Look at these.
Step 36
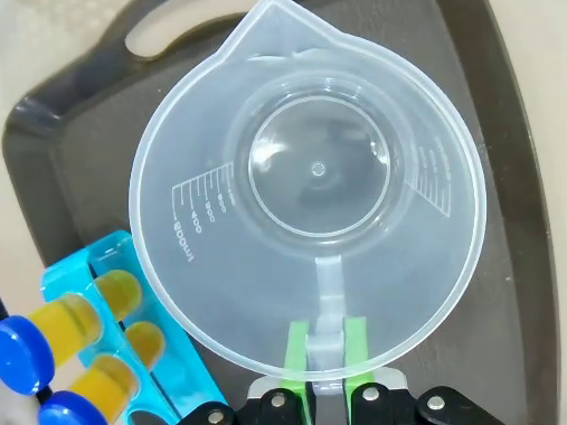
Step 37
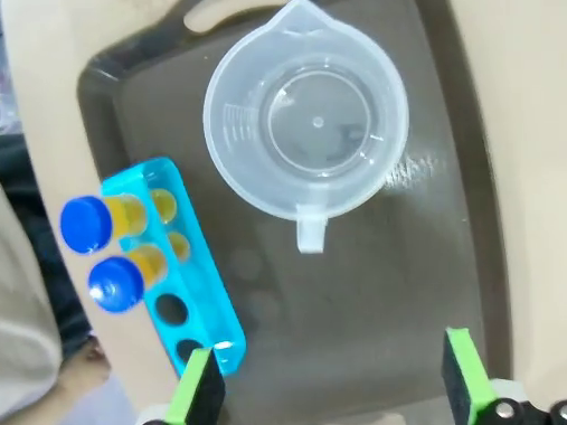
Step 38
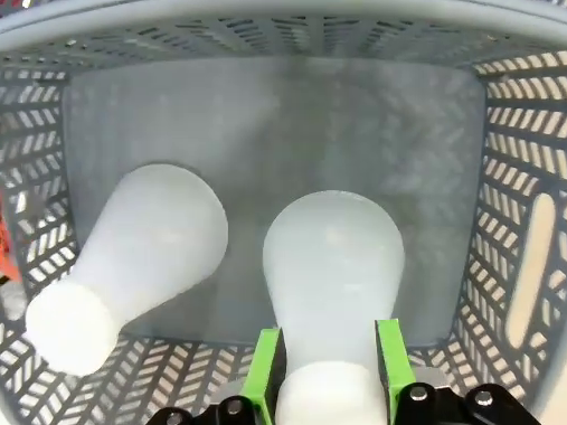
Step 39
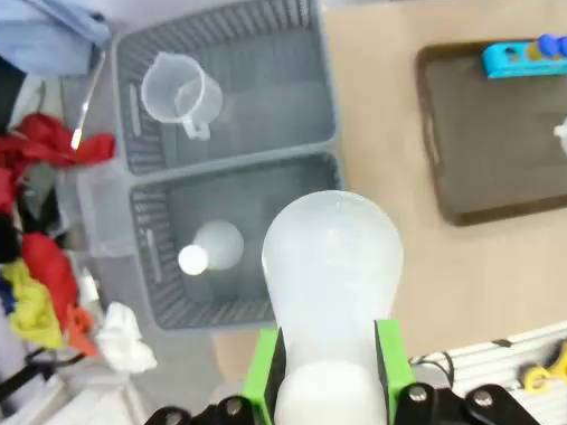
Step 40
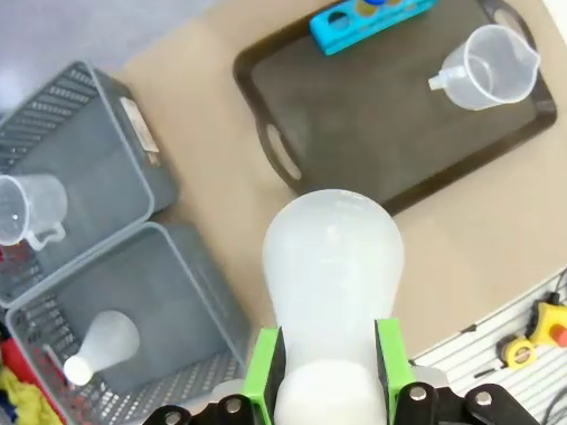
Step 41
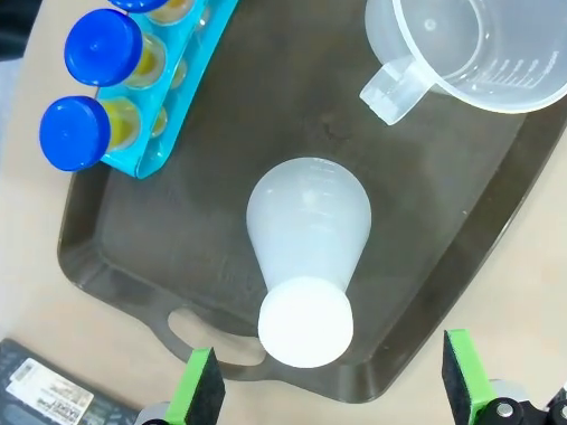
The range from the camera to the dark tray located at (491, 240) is 0.256 meters.
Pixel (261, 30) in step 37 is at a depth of 0.178 meters.
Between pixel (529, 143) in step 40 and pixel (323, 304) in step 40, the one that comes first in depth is pixel (323, 304) in step 40.
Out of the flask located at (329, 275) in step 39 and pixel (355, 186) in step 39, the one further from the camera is pixel (355, 186) in step 39.
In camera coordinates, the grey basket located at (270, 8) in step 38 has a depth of 0.118 meters.
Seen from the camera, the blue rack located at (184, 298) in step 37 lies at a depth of 0.280 meters.
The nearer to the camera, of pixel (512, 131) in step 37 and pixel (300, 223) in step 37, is pixel (300, 223) in step 37.
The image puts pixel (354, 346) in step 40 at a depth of 0.130 meters.
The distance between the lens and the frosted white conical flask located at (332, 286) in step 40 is 0.161 meters.
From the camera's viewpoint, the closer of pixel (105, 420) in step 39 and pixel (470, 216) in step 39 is pixel (470, 216) in step 39.
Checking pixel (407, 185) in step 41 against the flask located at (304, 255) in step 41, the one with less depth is the flask located at (304, 255) in step 41.
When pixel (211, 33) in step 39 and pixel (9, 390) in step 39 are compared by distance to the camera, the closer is pixel (211, 33) in step 39.
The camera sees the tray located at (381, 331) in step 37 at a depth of 0.323 meters.
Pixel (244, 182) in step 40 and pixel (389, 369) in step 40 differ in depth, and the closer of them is pixel (389, 369) in step 40.
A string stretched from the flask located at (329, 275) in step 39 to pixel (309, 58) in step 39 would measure 0.532 meters.
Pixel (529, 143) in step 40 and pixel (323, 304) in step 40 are 0.523 meters apart.
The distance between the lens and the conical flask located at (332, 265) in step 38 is 0.180 meters.
